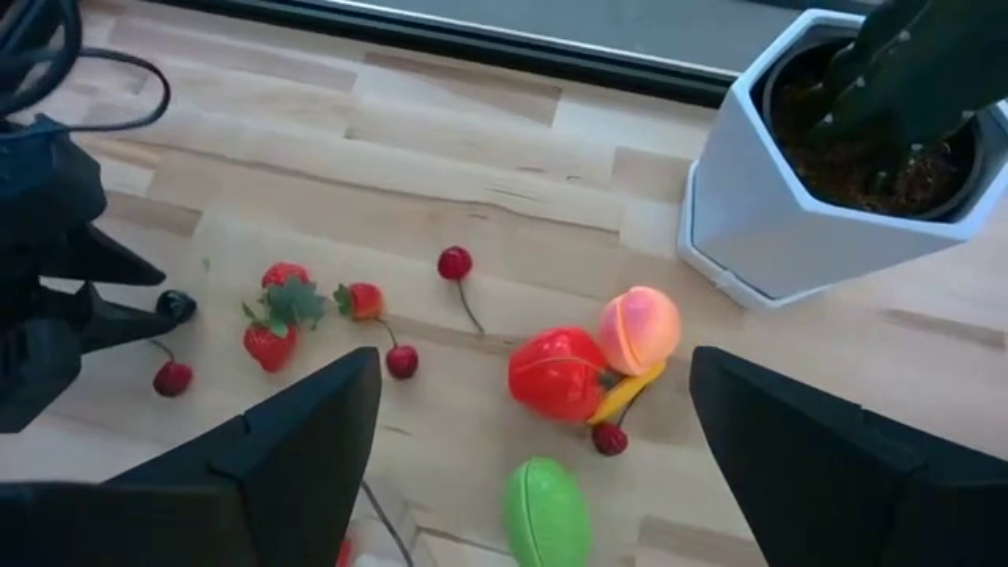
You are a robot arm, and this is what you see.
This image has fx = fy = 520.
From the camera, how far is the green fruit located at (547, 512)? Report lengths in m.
0.287 m
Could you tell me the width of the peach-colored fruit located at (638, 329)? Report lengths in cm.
5.5 cm
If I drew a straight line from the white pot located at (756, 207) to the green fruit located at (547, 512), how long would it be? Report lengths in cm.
20.3 cm
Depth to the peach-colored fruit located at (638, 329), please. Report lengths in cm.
32.3 cm
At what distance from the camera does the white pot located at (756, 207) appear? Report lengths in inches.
10.8 in
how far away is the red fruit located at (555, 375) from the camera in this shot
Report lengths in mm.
307 mm
